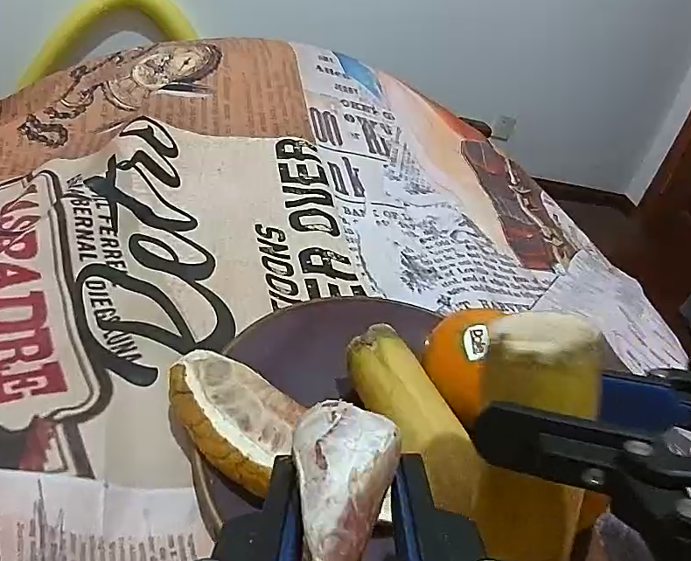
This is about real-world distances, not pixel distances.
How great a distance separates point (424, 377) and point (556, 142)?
6.407 feet

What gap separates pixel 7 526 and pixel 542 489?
185 millimetres

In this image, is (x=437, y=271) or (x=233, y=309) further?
(x=437, y=271)

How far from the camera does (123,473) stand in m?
0.19

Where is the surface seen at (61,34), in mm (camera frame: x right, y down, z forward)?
(-691, -623, 1094)

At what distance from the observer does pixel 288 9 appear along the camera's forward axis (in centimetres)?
130.0

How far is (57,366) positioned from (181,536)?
103 millimetres

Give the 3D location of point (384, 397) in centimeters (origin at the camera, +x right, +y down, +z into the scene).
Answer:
(1.7, 5.1, 23.0)

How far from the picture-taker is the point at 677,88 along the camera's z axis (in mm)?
1897

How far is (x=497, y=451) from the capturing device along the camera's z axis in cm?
13.9

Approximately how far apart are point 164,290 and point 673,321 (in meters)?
1.85

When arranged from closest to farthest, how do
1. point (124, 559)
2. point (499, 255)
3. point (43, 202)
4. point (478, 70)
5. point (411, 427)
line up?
point (124, 559)
point (411, 427)
point (43, 202)
point (499, 255)
point (478, 70)

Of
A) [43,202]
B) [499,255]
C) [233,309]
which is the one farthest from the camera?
[499,255]

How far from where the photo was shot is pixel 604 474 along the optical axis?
11.1 cm

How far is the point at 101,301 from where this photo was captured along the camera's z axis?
10.99 inches

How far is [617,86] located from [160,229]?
201.6 centimetres

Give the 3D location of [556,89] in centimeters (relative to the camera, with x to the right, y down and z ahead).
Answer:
(75.1, -70.4, 175.3)

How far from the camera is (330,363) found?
0.27 m

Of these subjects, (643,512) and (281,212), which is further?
(281,212)

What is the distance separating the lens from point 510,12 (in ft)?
4.88

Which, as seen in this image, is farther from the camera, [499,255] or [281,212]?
[499,255]

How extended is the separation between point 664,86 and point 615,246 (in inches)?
29.35

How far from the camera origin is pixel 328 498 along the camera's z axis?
0.10m
